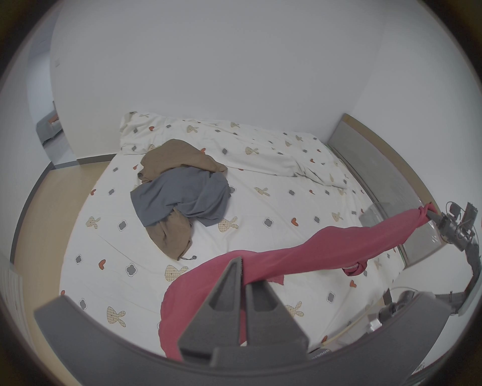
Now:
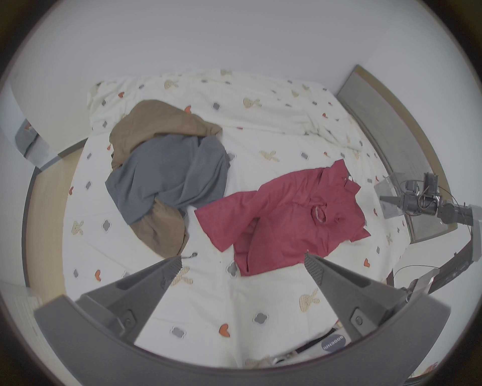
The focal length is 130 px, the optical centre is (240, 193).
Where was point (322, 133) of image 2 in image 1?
[309, 175]
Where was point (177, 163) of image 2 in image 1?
[194, 186]
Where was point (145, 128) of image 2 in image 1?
[174, 159]
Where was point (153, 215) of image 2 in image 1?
[167, 222]
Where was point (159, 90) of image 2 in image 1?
[182, 132]
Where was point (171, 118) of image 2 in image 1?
[193, 156]
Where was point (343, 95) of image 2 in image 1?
[332, 141]
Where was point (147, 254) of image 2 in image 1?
[155, 253]
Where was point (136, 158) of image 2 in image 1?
[165, 178]
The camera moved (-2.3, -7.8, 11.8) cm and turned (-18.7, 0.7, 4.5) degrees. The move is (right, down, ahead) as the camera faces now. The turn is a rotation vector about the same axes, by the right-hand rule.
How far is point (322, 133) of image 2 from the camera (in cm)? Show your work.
In image 1: (309, 175)
Lens distortion: too large to triangulate
Depth ≈ 57.6 cm
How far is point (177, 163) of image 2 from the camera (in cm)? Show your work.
In image 1: (194, 186)
Lens distortion: too large to triangulate
Depth ≈ 28.9 cm
